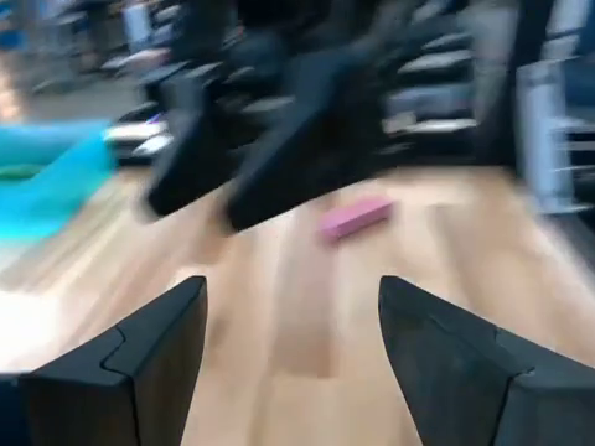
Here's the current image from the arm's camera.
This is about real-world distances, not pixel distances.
Q1. what is distance between the point at (x=254, y=237) and the point at (x=270, y=62)
A1. around 0.211 m

Q2. Relative to the point at (x=270, y=62), how far back does the point at (x=502, y=170) sit?
A2. around 0.290 m

Q3. Which one is more in the foreground, the point at (x=243, y=78) or the point at (x=384, y=394)?
A3. the point at (x=243, y=78)

